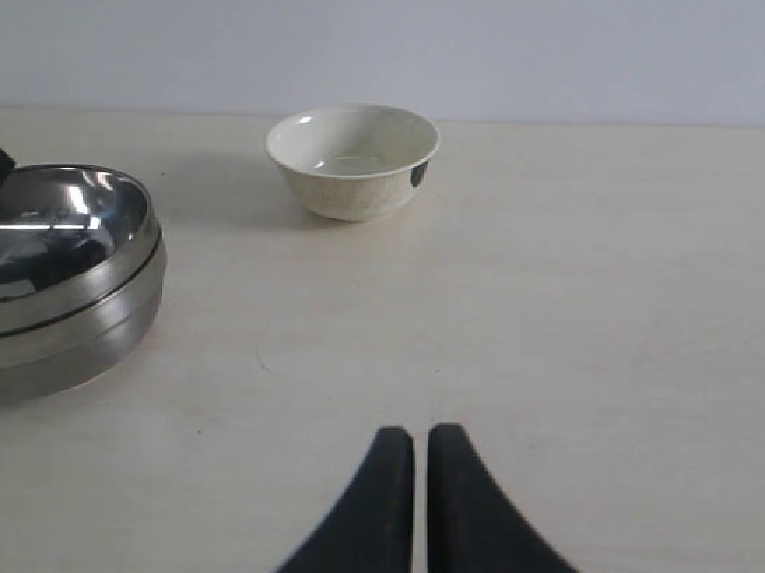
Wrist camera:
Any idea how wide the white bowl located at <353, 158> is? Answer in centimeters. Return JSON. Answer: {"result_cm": 10.7}
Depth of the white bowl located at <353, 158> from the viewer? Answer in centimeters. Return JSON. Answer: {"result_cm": 56.1}
